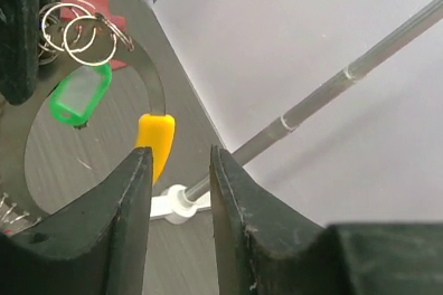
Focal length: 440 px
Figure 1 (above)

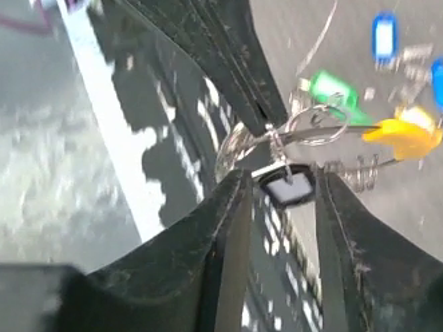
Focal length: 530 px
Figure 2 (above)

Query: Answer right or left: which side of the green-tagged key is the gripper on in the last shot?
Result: left
